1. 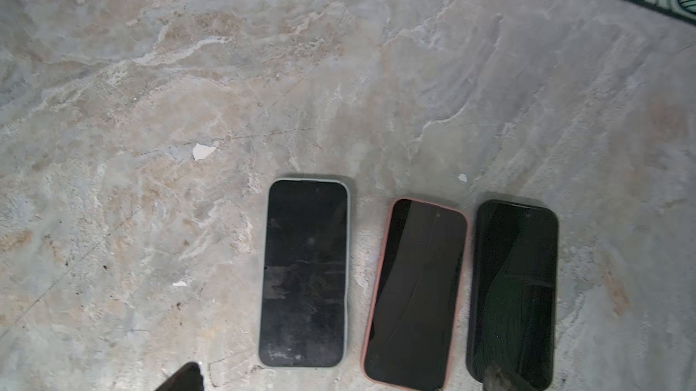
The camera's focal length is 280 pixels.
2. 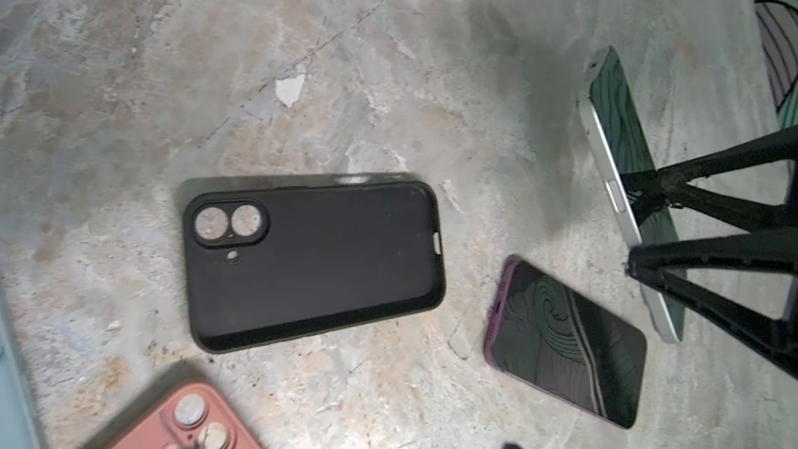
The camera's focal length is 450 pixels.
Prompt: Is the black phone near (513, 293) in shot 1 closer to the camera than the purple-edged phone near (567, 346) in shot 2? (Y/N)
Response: Y

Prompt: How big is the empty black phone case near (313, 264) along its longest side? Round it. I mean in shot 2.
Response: 6 inches

